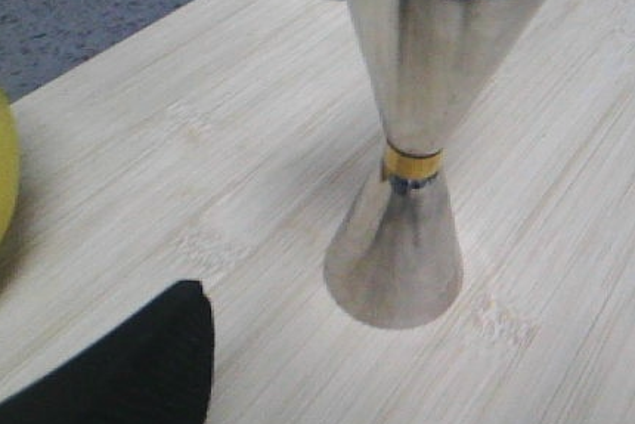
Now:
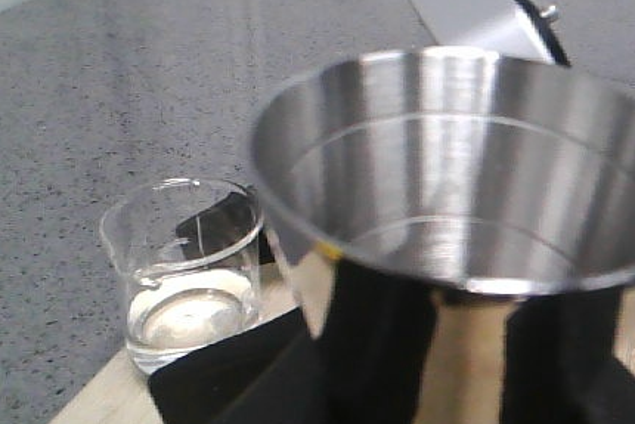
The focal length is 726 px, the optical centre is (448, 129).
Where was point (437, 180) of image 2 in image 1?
moved
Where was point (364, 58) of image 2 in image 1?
moved
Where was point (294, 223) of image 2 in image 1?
moved
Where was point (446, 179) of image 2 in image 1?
moved
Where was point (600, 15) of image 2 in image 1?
out of view
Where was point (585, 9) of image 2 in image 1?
out of view
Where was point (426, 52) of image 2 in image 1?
moved
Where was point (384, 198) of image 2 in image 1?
moved
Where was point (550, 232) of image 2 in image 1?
moved
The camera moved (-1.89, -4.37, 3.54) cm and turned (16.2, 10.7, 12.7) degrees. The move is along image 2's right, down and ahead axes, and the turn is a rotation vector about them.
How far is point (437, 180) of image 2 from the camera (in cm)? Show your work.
Same point in image 1: it moved, so can't triangulate
Depth by eye ≈ 9.9 cm
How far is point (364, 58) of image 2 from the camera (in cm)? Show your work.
Same point in image 1: it moved, so can't triangulate
Depth by eye ≈ 8.9 cm
